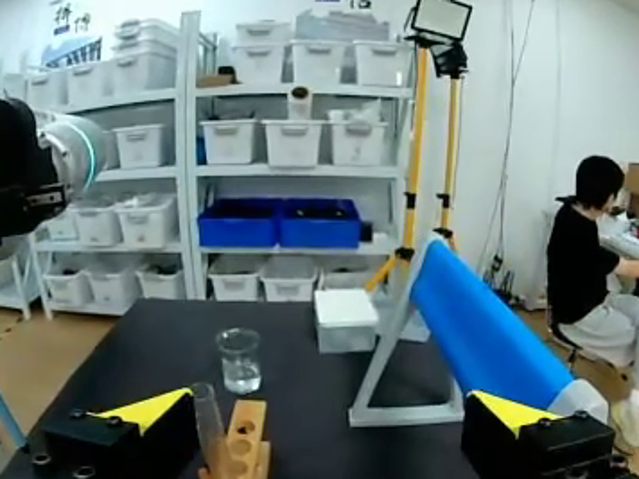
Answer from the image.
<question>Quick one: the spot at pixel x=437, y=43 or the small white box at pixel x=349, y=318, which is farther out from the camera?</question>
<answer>spot at pixel x=437, y=43</answer>
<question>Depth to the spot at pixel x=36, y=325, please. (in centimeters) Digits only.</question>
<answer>201.9</answer>
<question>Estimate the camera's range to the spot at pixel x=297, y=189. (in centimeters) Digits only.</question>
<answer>248.7</answer>
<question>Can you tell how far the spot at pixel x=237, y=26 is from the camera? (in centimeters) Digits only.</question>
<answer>176.6</answer>
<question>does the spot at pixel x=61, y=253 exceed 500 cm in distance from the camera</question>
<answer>No</answer>
